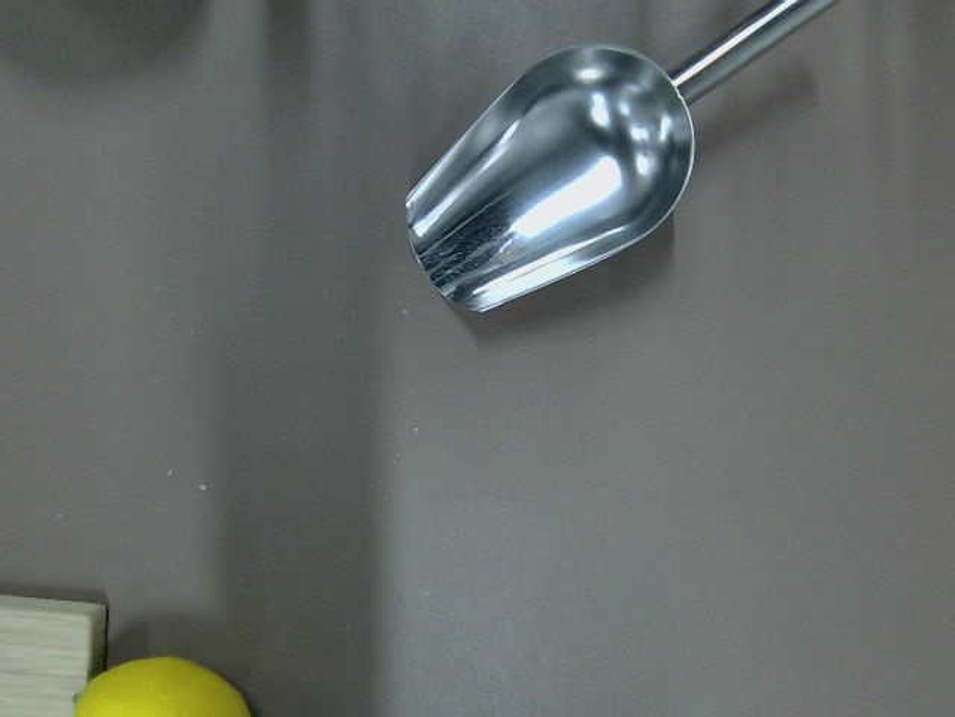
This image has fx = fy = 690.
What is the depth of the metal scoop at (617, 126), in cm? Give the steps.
Real size ≈ 9.0 cm
Opposite edges: (548, 57), (682, 191)
Apparent size = √((682 - 548)² + (191 - 57)²) = 190 px
Depth = focal length · real size / apparent size = 690 · 9.0 / 190 = 32.7 cm
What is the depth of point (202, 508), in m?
0.370
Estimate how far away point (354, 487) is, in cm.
36.9
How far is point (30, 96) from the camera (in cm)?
37.0
